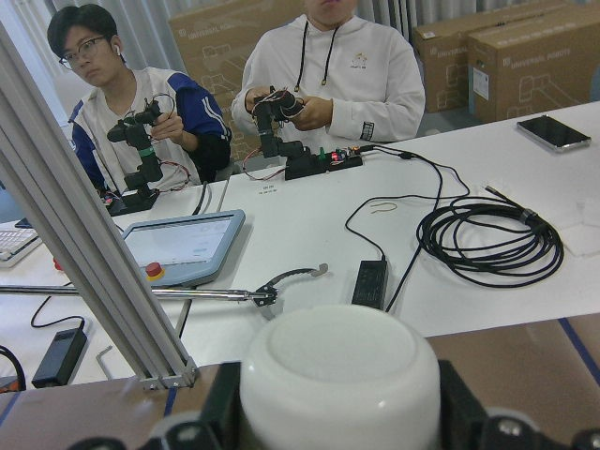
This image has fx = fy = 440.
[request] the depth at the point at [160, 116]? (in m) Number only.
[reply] 1.162
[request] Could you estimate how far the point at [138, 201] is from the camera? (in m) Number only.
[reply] 1.126
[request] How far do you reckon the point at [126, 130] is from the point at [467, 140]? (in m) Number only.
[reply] 0.835
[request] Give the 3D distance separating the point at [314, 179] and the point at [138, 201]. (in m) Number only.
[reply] 0.460
